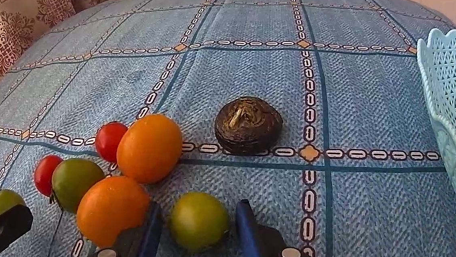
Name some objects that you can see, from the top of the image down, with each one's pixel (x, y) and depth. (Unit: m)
1. dried brown mushroom: [245, 125], 0.138 m
2. red cherry tomato: [108, 136], 0.155 m
3. orange fruit: [151, 147], 0.134 m
4. red cherry tomato: [44, 171], 0.142 m
5. green citrus fruit: [71, 179], 0.127 m
6. orange fruit: [114, 205], 0.112 m
7. green citrus fruit: [198, 220], 0.107 m

